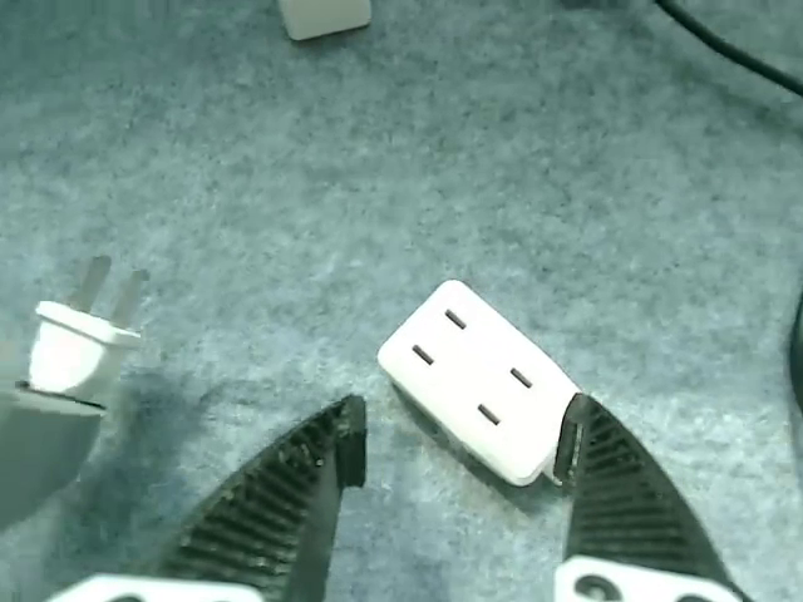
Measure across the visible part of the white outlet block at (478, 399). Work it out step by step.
Actual size ≈ 3.0 cm
Endpoints: (449, 432), (531, 342)
Size in the image = √((531 - 449)² + (432 - 342)²) = 122 px
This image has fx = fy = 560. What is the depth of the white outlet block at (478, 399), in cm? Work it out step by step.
Depth = focal length · actual size / size in the image = 560 · 3.0 / 122 = 13.8 cm
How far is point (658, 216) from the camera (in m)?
0.170
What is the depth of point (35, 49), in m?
0.204
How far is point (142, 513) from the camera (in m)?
0.155
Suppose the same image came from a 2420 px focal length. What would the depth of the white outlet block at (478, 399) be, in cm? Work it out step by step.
Depth = focal length · actual size / size in the image = 2420 · 3.0 / 122 = 59.5 cm
